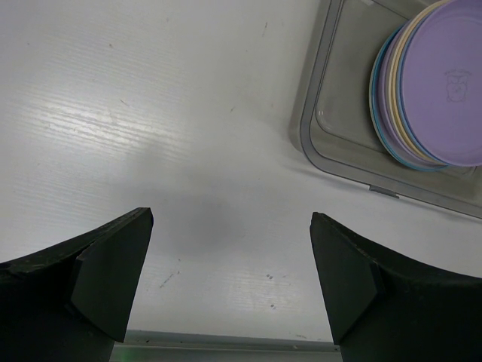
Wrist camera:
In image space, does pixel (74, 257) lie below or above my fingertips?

Below

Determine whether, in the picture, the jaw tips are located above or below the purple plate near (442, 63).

Below

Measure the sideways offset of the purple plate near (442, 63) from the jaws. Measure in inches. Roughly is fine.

Right: 10 in

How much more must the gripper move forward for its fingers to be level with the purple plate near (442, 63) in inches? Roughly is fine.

Roughly 10 in

